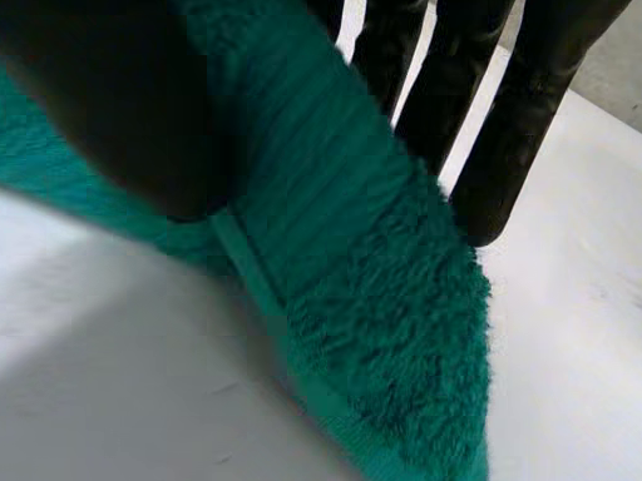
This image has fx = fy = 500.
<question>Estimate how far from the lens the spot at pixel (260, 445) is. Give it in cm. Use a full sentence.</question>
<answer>The spot at pixel (260, 445) is at a depth of 10.3 centimetres.</answer>
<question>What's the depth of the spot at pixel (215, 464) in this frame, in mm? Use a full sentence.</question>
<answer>The distance between the lens and the spot at pixel (215, 464) is 97 millimetres.</answer>
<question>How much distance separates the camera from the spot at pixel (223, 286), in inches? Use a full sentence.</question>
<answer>The distance between the lens and the spot at pixel (223, 286) is 5.1 inches.</answer>
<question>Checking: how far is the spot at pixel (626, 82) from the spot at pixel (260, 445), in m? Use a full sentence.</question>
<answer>The segment joining the spot at pixel (626, 82) and the spot at pixel (260, 445) has a length of 0.567 metres.</answer>
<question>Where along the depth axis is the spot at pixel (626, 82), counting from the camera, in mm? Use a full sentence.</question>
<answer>The range from the camera to the spot at pixel (626, 82) is 511 millimetres.</answer>
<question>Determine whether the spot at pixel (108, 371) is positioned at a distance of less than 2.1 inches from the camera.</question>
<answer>No.</answer>
